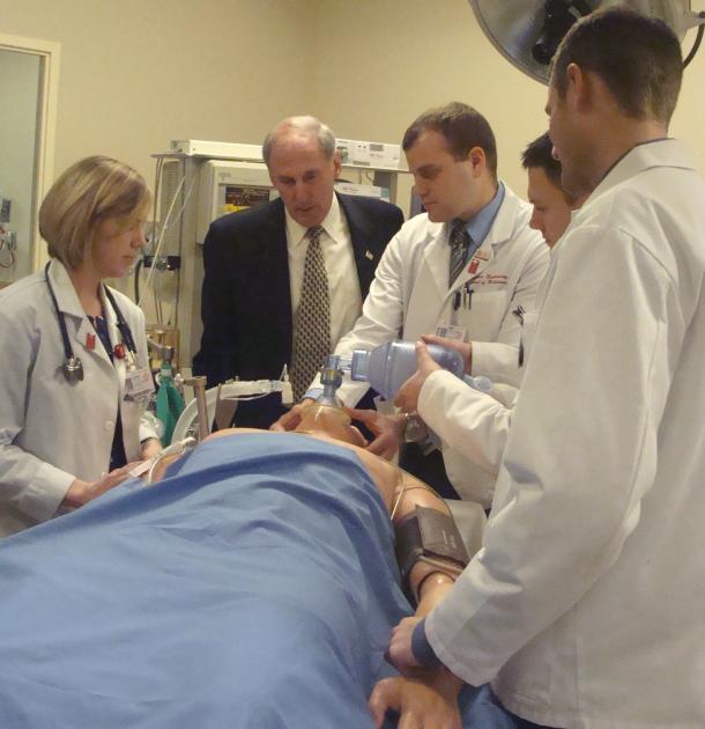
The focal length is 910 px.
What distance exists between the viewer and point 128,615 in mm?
1205

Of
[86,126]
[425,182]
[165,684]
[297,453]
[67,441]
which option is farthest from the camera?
[86,126]

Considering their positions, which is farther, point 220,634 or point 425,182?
point 425,182

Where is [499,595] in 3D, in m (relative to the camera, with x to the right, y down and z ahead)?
(0.18, 0.29, 1.13)

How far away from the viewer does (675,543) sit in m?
1.15

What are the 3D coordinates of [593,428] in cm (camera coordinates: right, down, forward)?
(28, 8, 107)

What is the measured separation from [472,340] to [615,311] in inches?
55.4

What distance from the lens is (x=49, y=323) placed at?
2023mm

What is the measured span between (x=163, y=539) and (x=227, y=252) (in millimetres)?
1666

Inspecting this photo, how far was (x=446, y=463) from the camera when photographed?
2.19m

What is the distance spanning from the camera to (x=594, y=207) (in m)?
1.14

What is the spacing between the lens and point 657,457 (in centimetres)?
112

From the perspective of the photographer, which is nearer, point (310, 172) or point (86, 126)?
point (310, 172)

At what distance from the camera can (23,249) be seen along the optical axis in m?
4.41

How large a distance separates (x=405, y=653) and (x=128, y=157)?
3.90 metres

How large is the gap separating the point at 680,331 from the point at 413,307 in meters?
1.47

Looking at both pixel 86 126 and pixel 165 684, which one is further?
pixel 86 126

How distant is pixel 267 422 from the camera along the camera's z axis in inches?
113

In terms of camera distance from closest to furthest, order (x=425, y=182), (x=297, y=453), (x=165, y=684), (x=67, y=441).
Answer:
(x=165, y=684) < (x=297, y=453) < (x=67, y=441) < (x=425, y=182)

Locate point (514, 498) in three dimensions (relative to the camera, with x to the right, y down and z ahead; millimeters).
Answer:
(201, 165, 1131)

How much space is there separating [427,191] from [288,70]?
3204mm

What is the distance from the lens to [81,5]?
4.41 metres

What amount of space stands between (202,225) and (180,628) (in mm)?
2647
